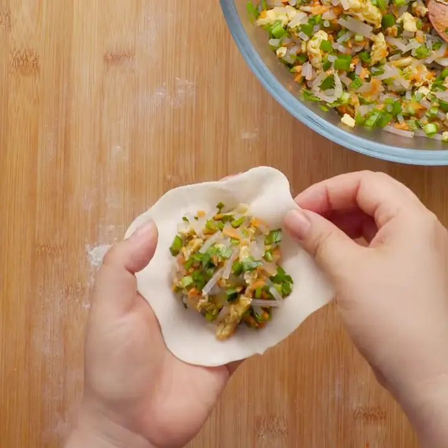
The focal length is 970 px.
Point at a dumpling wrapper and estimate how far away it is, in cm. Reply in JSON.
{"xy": [191, 322], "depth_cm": 51.9}
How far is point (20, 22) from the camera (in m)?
0.557
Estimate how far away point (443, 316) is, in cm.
46.0
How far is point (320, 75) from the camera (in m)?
0.529
